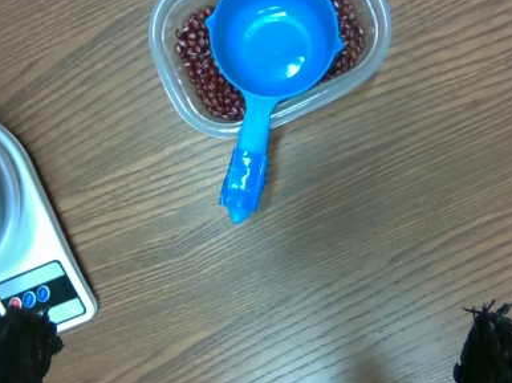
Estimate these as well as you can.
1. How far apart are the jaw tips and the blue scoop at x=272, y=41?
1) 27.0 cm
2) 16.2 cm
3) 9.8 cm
1)
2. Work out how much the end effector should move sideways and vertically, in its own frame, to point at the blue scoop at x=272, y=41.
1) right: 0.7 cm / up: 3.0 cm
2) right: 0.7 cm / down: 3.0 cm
1)
